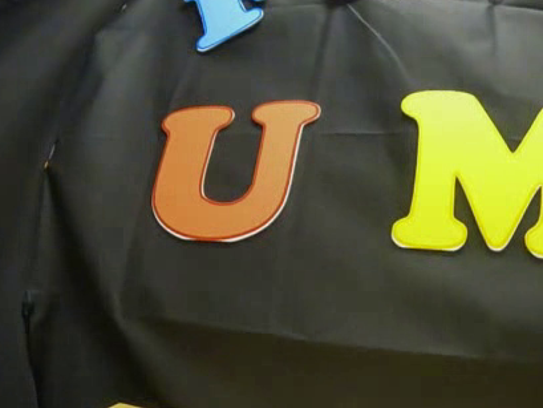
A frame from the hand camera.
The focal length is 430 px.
what depth is the surface at column 425, row 287 at
(Unit: cm)
around 51.2 centimetres

what depth is the surface at column 130, row 222 at
(Unit: cm)
around 67.6 centimetres

what depth is the surface at column 364, row 320 at
(Unit: cm)
around 52.0 centimetres

what depth is the surface at column 191, row 87 at
(Unit: cm)
around 75.4 centimetres

what depth is the surface at column 102, row 176 at
(Unit: cm)
around 69.3 centimetres

what depth is the surface at column 129, row 387 at
(Unit: cm)
around 60.3 centimetres

How far is the surface at column 364, row 320 located from the surface at column 71, row 52 (cm)?
around 80.3 centimetres

Calculate the distance from the surface at column 129, row 387 to the surface at column 130, row 222. (Unit: cm)
around 29.8 centimetres

